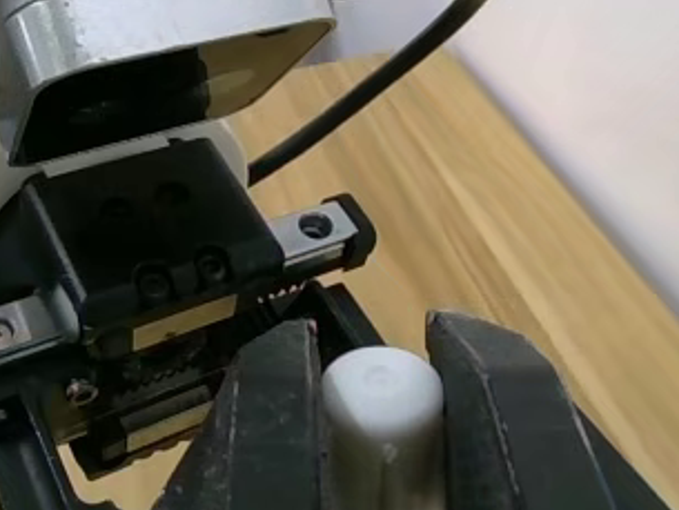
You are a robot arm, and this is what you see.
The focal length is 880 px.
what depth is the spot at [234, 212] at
Roughly 142 mm.
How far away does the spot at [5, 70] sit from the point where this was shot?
I'd say 100 mm.
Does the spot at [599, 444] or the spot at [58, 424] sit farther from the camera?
I think the spot at [58, 424].
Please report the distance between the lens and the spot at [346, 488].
It's 91 mm away.
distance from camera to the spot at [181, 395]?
153 mm.
